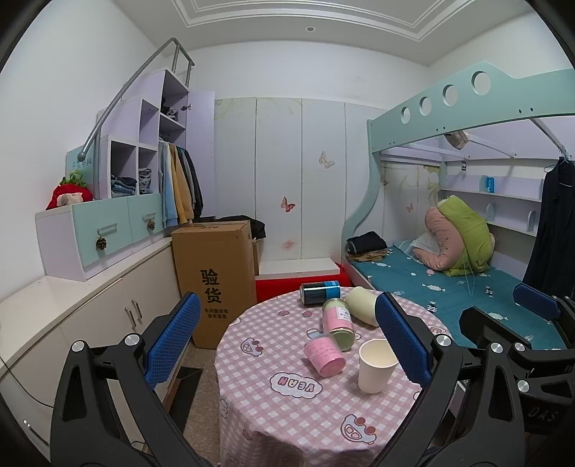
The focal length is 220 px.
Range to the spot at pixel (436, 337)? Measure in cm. Roughly 6.5 centimeters.
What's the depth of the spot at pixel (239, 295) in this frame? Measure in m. 1.225 meters, roughly.
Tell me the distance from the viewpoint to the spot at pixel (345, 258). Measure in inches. Roughly 73.5 inches from the viewpoint.
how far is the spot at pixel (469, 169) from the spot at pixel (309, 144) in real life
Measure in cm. My estimate is 153.5 centimeters.
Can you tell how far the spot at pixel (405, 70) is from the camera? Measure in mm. About 1689 millimeters.
